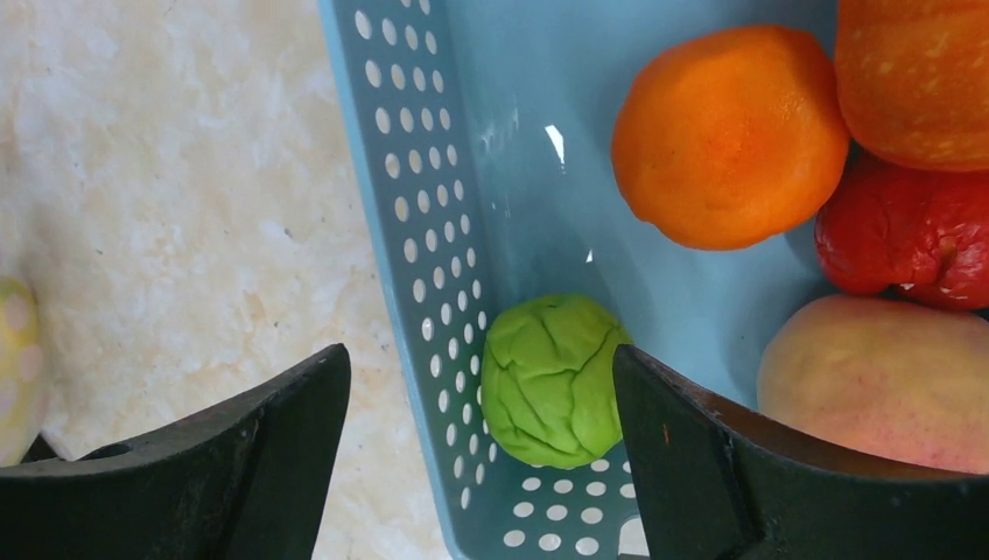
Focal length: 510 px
**Question:** To make the green apple's bounding box enclose the peach as well, do you extend it on the left or right side?
**Answer:** right

**Question:** If the picture were rotated 270 degrees clockwise, would the peach appear below or above the green apple?
**Answer:** above

